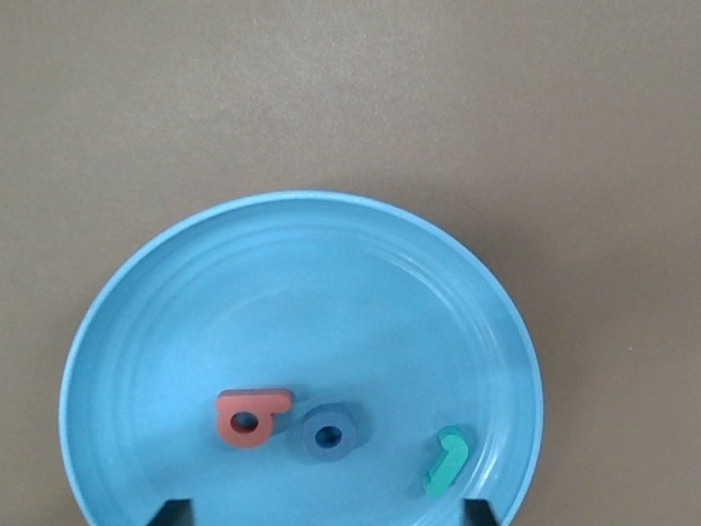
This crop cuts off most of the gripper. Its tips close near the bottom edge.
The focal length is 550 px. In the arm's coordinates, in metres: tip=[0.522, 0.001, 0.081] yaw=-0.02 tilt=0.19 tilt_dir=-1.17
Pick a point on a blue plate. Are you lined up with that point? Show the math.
Blue plate: pixel (334, 297)
Spot straight below the gripper: (325, 414)
Error right in the image ≈ 0.006 m
Error up in the image ≈ 0.048 m
Image right, in the arm's axes = (cos(yaw), sin(yaw)) = (cos(-0.02), sin(-0.02)) = (1.000, -0.020)
Image up, in the arm's axes = (-sin(yaw), cos(yaw)) = (0.020, 1.000)
Move = error right × image right + error up × image up = 0.006 × (1.000, -0.020) + 0.048 × (0.020, 1.000) = (0.007, 0.048) m
Target = tip + move = (0.522, 0.001) + (0.007, 0.048) = (0.529, 0.049) m
Length of the move = √(0.007² + 0.048²) = 0.049 m
Lined up (within 0.02 m)? 0.049 ≥ 0.02, so no
